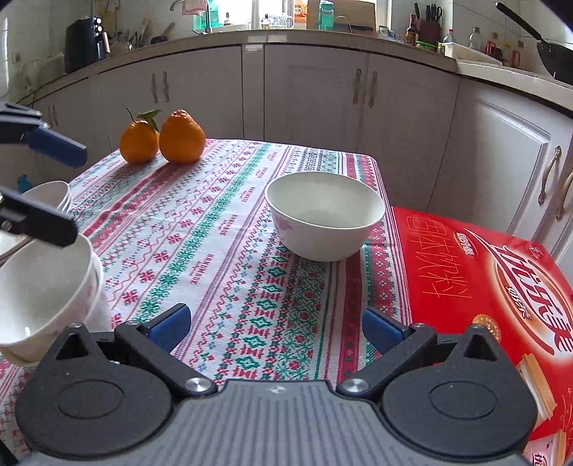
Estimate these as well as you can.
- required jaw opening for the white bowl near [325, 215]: 0.098 meters
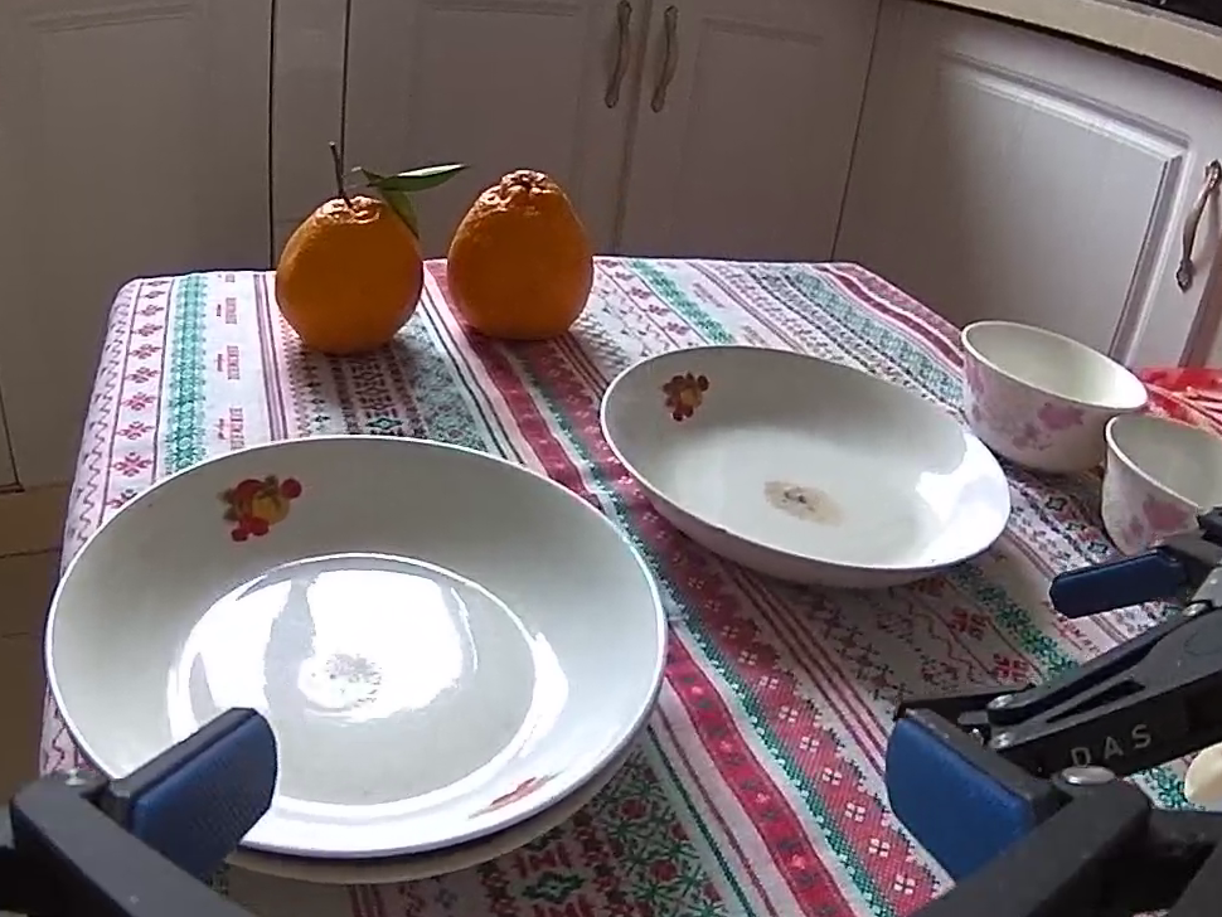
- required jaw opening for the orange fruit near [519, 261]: 0.079 meters
